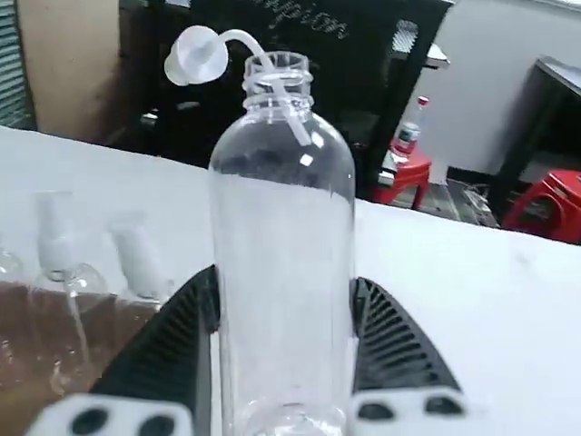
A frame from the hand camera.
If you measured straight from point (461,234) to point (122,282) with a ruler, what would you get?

Estimated: 416 millimetres.

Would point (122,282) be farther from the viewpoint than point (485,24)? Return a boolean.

false

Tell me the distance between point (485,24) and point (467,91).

Best guess: 318 millimetres.

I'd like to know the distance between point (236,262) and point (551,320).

~437 millimetres

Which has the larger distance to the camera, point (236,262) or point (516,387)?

Point (516,387) is the more distant one.

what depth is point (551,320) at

Maybe 437 millimetres.

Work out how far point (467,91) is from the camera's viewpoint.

The camera is 2136 millimetres from point (467,91).

